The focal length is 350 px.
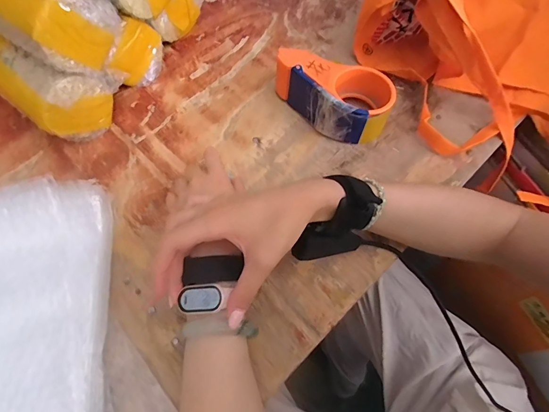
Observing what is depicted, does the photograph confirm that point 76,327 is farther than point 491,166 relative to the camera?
No

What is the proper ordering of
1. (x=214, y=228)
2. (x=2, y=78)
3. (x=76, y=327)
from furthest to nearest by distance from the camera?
1. (x=2, y=78)
2. (x=76, y=327)
3. (x=214, y=228)

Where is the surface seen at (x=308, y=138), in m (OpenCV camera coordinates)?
(0.045, -0.088, 0.461)

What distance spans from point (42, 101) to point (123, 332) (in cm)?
27.2

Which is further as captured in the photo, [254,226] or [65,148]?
[65,148]

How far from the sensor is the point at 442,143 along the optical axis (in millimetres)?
439

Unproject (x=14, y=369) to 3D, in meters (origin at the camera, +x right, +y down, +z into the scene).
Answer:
(-0.216, 0.136, 0.293)

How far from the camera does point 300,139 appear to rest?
462 mm

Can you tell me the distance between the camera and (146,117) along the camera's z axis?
1.605 ft

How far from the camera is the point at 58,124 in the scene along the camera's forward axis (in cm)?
42.1

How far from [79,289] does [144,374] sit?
0.103 m

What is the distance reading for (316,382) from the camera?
96.6cm

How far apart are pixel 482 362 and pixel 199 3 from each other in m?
0.687

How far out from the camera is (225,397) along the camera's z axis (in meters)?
0.281

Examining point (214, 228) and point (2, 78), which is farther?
point (2, 78)

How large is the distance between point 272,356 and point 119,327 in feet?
0.530

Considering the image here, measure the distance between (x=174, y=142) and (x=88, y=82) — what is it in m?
0.122

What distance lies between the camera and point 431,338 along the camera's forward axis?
55.9cm

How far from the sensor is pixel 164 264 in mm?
274

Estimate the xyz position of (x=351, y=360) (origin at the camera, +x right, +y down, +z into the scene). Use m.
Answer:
(0.169, 0.339, 0.776)

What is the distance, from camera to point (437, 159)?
44.4 centimetres

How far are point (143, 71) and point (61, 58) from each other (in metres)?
0.127

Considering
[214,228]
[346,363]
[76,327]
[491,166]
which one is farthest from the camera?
[346,363]
